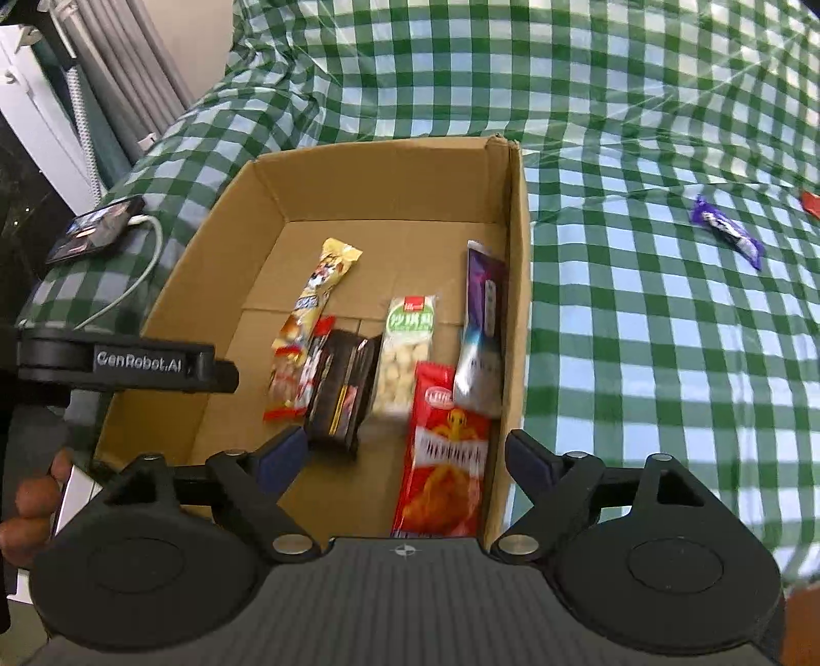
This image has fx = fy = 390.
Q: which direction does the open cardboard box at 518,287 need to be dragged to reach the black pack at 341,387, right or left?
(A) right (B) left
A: (B)
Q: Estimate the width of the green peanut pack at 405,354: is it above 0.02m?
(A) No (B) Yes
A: (B)
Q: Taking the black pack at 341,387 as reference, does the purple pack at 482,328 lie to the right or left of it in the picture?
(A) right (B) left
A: (A)
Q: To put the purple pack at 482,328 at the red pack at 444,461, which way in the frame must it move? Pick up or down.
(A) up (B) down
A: (B)
